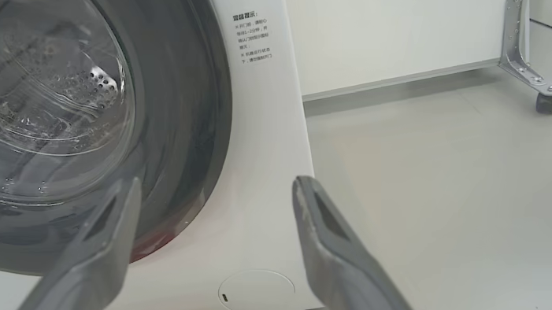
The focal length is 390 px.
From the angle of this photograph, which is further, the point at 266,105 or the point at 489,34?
the point at 489,34

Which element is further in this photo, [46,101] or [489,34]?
[489,34]

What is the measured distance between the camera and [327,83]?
108.2 centimetres

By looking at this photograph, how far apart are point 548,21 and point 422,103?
61.4 cm

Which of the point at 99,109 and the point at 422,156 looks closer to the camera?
the point at 99,109

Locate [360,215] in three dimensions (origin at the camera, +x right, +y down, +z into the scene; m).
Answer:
(0.163, 0.119, 0.783)

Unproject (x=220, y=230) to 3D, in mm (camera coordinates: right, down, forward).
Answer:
(-71, 96, 483)

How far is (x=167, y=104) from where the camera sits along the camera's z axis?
37.7 centimetres

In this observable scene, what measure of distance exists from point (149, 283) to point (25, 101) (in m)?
0.286

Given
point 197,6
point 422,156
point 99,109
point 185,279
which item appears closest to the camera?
point 197,6

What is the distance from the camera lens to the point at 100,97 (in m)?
0.419

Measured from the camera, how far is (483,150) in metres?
0.878

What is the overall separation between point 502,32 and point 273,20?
0.869 metres

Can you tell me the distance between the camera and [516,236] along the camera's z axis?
670 mm

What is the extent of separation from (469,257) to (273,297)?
0.328 meters

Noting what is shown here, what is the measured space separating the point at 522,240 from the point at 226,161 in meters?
0.520

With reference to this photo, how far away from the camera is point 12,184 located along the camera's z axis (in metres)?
0.442

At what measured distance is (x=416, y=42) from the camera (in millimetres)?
1019

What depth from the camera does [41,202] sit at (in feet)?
1.435

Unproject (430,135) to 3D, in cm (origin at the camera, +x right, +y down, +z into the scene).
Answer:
(35.9, -4.4, 96.7)

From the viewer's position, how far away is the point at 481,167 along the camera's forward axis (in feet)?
2.736

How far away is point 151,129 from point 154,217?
0.333 feet

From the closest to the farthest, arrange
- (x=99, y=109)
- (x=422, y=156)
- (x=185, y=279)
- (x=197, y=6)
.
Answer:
(x=197, y=6)
(x=99, y=109)
(x=185, y=279)
(x=422, y=156)
